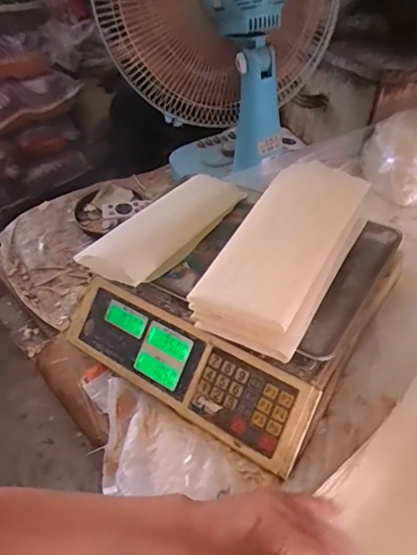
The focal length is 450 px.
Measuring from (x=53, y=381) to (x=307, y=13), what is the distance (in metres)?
0.727

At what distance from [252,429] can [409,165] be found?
0.499 m

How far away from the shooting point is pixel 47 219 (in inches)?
33.86

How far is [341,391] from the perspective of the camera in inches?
20.87

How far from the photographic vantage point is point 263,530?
13.56 inches

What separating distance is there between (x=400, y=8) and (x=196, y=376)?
1305 mm

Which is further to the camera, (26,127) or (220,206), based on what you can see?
(26,127)

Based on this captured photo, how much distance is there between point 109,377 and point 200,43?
55.0 cm

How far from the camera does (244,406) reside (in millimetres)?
479

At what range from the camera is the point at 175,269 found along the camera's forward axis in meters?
0.565

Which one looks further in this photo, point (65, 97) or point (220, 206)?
point (65, 97)

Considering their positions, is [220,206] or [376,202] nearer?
[220,206]

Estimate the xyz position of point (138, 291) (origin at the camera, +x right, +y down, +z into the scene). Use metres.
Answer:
(-0.090, 0.018, 0.570)

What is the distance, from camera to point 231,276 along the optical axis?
44.6 centimetres

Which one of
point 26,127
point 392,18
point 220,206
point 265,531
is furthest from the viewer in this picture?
point 26,127

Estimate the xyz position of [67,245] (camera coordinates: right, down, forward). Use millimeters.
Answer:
(-252, -58, 793)

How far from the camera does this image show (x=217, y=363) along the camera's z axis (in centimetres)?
50.1

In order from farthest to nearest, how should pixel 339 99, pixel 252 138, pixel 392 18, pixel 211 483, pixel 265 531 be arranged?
pixel 392 18 → pixel 339 99 → pixel 252 138 → pixel 211 483 → pixel 265 531

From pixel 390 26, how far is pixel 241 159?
890 millimetres

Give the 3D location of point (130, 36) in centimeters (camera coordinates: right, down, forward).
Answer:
(-12.5, -38.3, 69.9)

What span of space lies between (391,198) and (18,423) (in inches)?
37.43

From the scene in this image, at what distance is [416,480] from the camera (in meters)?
0.445

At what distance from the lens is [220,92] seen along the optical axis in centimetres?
77.5
